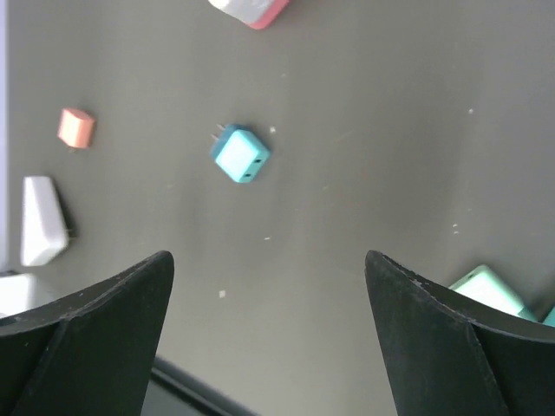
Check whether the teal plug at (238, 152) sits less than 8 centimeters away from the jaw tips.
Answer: No.
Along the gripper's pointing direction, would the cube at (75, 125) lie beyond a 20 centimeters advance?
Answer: Yes.
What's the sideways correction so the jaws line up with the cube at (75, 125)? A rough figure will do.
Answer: 27 centimeters left.
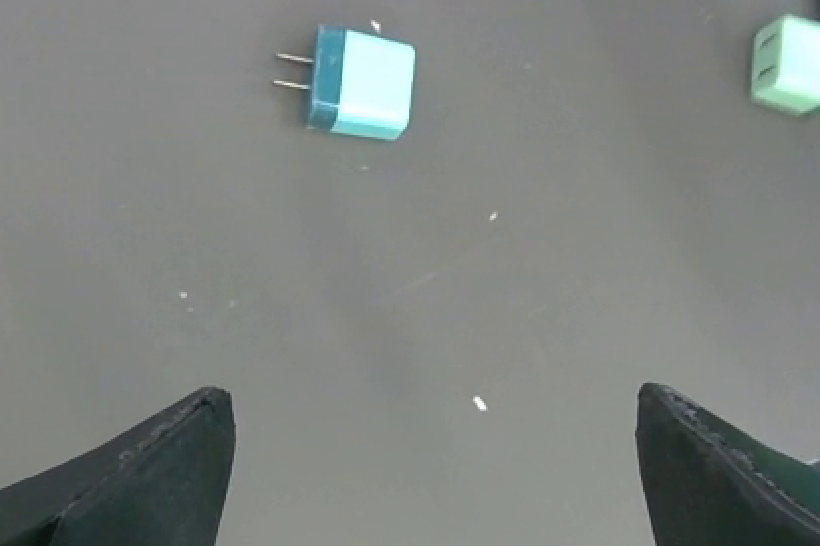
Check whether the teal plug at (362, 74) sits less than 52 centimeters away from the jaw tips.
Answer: Yes.
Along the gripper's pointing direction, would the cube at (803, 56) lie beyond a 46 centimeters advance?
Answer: No.
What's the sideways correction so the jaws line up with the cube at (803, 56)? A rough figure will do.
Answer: 19 centimeters right.
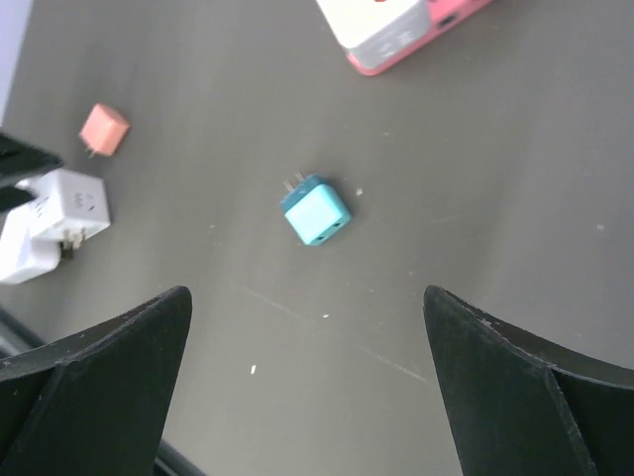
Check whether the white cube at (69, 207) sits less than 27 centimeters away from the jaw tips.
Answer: No.
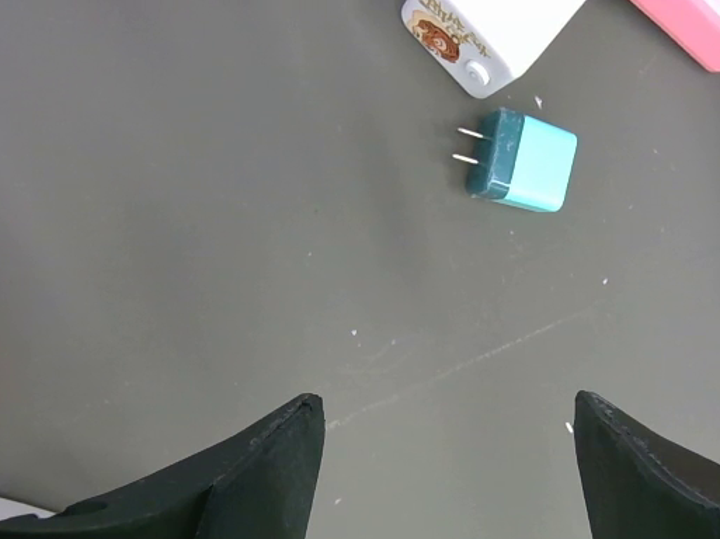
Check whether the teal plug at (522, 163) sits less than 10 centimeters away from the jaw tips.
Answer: No.
